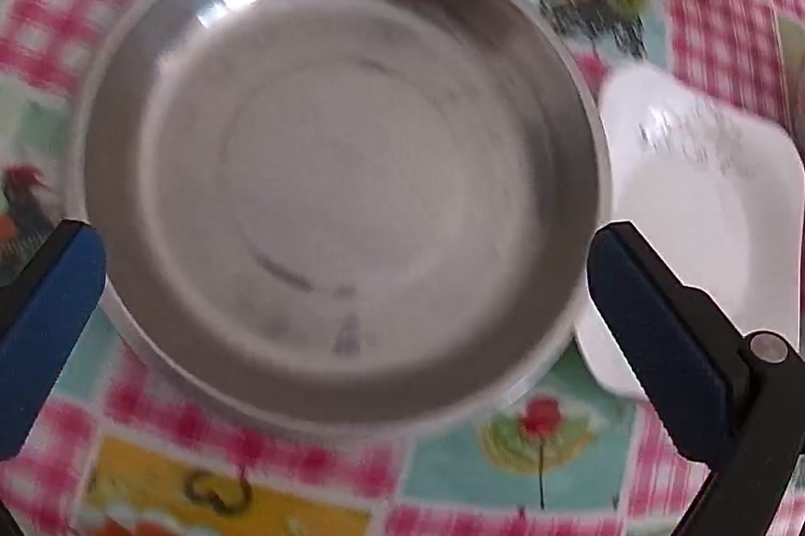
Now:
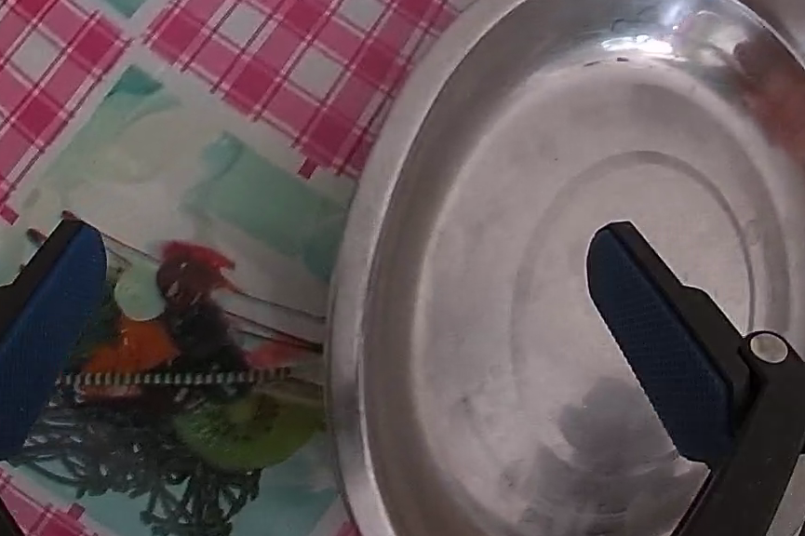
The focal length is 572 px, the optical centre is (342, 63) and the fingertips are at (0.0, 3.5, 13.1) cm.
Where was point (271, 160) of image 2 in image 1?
[56, 111]
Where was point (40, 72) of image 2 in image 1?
out of view
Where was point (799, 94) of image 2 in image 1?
out of view
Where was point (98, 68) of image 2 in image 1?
out of view
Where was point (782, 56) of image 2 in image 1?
out of view
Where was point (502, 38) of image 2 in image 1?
[162, 14]
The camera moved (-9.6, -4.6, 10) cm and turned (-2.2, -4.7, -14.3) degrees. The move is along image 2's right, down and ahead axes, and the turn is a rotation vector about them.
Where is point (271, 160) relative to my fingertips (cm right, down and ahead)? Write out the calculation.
Match in image 1: (56, 111)
Lens distortion: too large to triangulate
Depth ≈ 15.6 cm
Right of the camera = (x − centre x) × depth ÷ focal length = (271 − 342) × 15.6 ÷ 572 = -1.9 cm
Down from the camera = (y − centre y) × depth ÷ focal length = (160 − 63) × 15.6 ÷ 572 = 2.6 cm
From the fingertips = (right, down, depth) − fingertips = (-1.9, 2.6, 15.6) − (0.0, 3.5, 13.1) = (-1.9, -0.9, 2.5) cm
Is that point where the fingertips would close? no
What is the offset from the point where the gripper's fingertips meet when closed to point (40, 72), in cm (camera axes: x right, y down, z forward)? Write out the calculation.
Match in image 1: out of view, so can't triangulate
Depth ≈ 15.0 cm
Right of the camera ≈ -8.8 cm
Down from the camera ≈ 0.3 cm
From the fingertips = (right, down, depth) − fingertips = (-8.8, 0.3, 15.0) − (0.0, 3.5, 13.1) = (-8.8, -3.2, 1.9) cm
Is that point where the fingertips would close? no
